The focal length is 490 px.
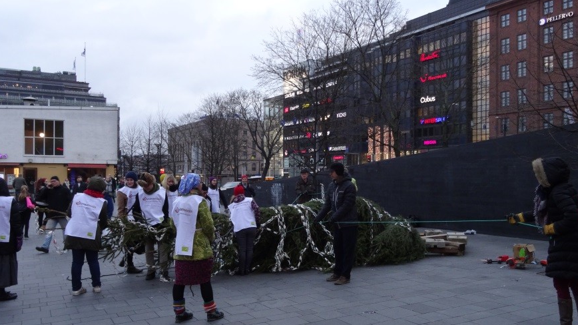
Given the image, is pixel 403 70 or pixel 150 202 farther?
pixel 403 70

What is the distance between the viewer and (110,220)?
350 inches

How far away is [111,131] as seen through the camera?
136 ft

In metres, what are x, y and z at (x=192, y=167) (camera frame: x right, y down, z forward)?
(-10.87, 0.57, 56.09)

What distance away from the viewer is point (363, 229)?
1053 cm

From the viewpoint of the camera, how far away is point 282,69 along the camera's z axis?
90.6 ft

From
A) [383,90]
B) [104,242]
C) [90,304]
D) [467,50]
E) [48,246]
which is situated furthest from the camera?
[467,50]

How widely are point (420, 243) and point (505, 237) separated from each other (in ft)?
15.8

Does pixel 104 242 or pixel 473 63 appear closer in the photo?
pixel 104 242

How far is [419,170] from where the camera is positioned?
57.8ft

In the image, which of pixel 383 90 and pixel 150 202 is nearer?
pixel 150 202

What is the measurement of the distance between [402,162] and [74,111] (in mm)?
31200

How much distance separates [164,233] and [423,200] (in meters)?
11.2

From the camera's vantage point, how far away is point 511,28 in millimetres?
55288

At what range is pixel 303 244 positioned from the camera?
32.0 ft

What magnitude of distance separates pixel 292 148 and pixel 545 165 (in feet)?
89.7

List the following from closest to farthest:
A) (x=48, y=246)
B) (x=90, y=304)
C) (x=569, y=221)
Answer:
(x=569, y=221) → (x=90, y=304) → (x=48, y=246)

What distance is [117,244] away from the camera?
867 cm

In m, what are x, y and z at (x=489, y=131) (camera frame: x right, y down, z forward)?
(22.07, -3.40, 54.12)

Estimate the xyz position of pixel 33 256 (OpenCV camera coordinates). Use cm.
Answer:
(-603, 223, 1174)

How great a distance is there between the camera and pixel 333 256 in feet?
32.1

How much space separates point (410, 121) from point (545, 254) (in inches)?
2135

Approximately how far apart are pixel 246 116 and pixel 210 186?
1426 inches
